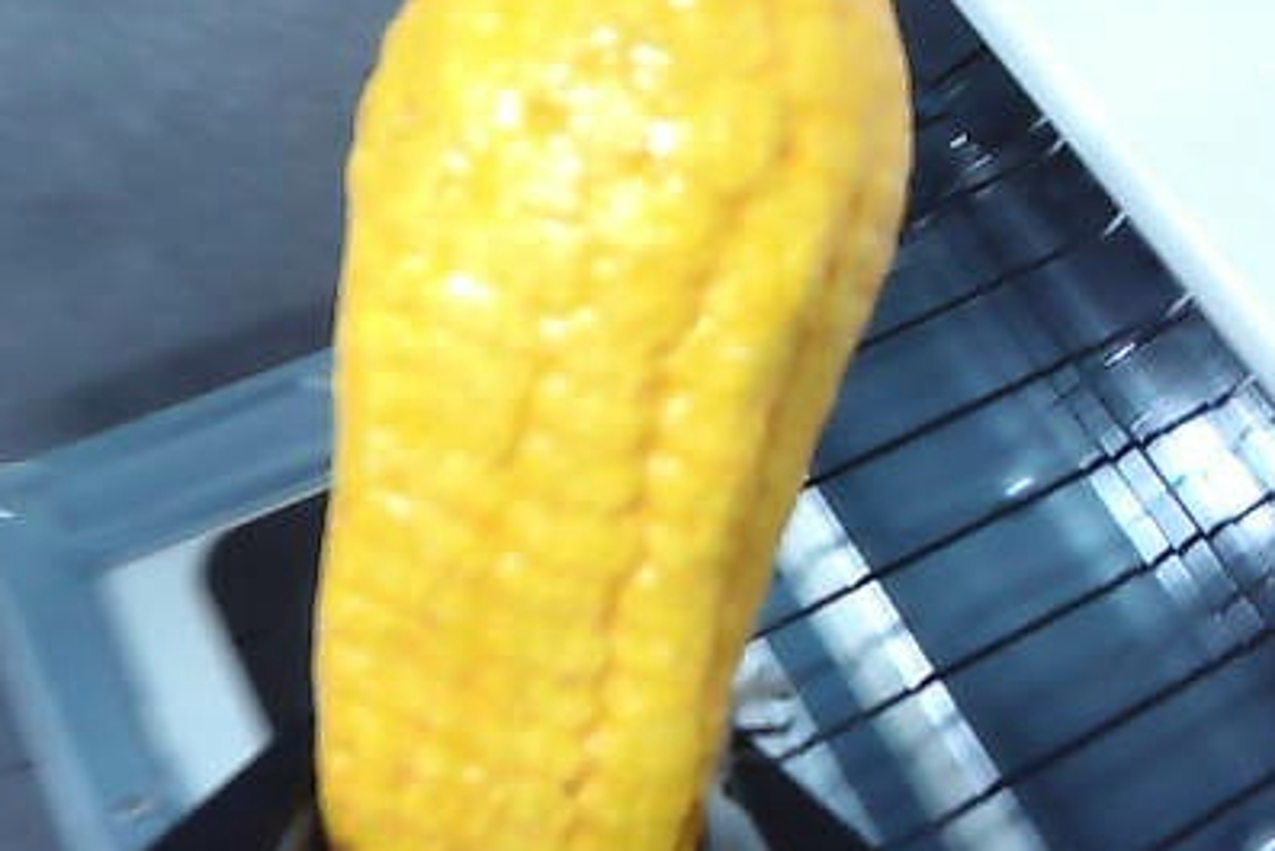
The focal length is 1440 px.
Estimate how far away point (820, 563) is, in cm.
36.7
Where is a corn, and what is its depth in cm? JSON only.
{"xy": [586, 444], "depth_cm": 9.1}
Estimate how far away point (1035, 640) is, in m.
0.356
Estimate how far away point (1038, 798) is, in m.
0.337
